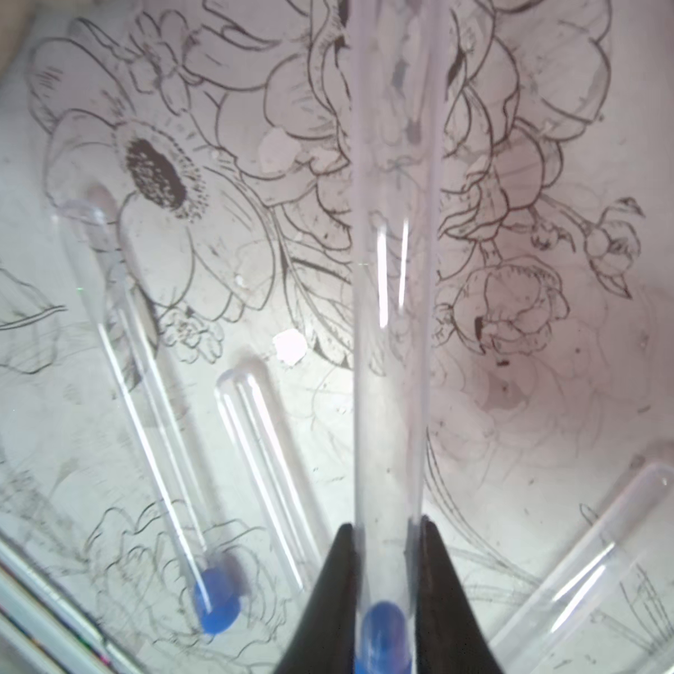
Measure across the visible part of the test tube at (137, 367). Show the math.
Physical size ≈ 16.1 cm
Edge pixels: (77, 202), (231, 624)
Apparent size = √((231 − 77)² + (624 − 202)²) = 449 px
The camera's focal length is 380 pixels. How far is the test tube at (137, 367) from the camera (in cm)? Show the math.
Distance from the camera = focal length × physical size / apparent size = 380 × 16.1 / 449 = 13.6 cm
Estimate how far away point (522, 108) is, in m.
0.10
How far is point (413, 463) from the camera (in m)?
0.13
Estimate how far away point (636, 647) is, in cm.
13.6
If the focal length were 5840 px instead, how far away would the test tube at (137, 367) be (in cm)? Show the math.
Distance from the camera = focal length × physical size / apparent size = 5840 × 16.1 / 449 = 209.4 cm
